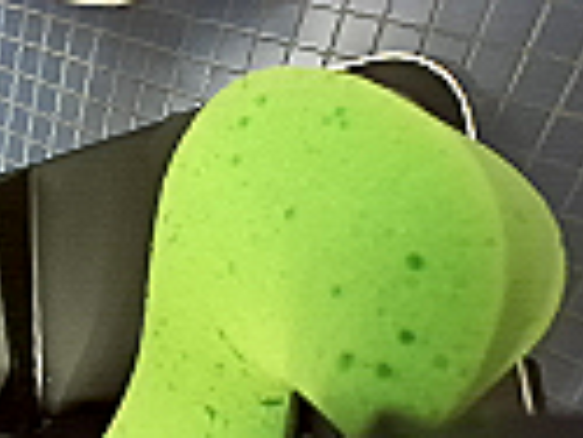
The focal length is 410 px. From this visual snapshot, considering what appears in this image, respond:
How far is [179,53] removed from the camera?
1.985 feet

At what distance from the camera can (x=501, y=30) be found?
48.3cm

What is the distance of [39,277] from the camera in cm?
40.1

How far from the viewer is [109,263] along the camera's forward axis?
0.374 meters

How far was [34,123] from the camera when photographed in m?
0.696

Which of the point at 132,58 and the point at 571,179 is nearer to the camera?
the point at 571,179

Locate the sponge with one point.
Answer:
(347, 258)

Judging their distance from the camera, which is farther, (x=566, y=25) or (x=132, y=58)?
(x=132, y=58)

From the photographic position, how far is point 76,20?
25.36 inches

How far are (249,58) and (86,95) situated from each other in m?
0.297

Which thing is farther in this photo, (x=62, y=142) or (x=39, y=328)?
(x=62, y=142)

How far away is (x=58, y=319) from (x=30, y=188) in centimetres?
14.4

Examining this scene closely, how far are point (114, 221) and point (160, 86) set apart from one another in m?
0.322

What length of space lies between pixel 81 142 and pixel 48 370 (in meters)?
0.421

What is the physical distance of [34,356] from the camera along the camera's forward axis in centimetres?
38.8

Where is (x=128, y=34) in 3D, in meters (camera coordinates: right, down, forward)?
(-0.257, -0.290, 0.624)

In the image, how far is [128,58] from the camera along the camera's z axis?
24.77 inches

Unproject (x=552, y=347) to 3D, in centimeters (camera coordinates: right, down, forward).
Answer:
(30.9, 15.3, 50.6)

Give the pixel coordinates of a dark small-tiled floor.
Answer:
(20,81)
